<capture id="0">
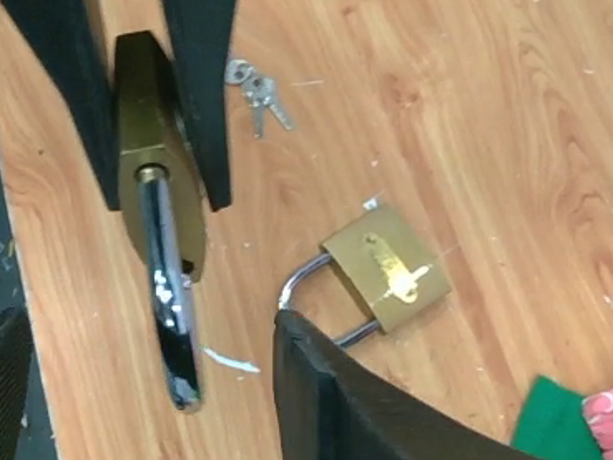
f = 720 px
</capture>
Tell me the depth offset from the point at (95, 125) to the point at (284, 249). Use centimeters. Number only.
30

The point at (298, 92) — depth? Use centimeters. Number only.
49

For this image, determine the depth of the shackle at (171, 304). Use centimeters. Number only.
13

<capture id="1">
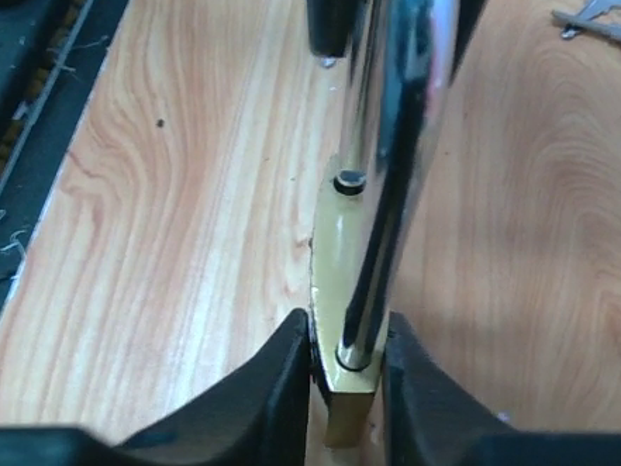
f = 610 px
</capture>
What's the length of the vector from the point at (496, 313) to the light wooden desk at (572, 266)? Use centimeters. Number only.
3

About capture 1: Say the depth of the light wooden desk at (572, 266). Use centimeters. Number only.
17

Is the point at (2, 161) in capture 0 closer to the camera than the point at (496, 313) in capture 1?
no

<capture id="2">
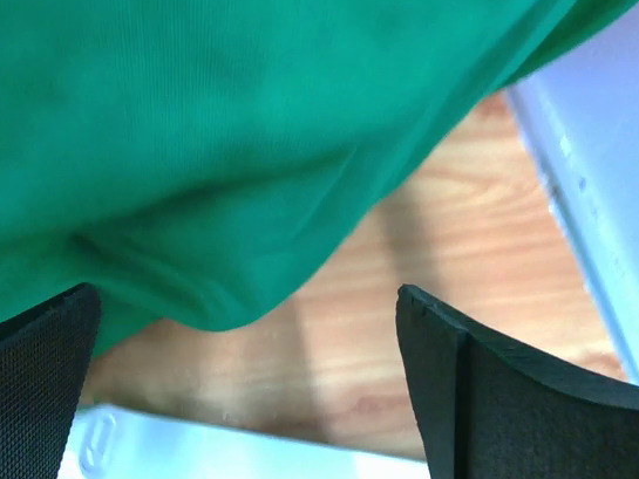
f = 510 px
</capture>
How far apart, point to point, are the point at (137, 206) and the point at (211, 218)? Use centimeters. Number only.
2

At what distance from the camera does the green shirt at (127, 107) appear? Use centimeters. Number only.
9

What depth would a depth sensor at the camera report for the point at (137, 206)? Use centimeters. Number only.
12

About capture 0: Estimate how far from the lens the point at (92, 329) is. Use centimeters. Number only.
41

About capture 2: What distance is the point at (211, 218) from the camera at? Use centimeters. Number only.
13

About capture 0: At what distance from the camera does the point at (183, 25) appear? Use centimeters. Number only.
13

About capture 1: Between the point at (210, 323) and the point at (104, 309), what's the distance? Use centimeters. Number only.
3

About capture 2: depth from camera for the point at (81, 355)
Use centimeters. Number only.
13

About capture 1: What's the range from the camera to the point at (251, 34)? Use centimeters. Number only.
23

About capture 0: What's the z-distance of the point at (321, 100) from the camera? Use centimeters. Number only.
49

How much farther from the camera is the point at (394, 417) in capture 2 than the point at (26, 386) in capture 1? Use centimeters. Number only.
8

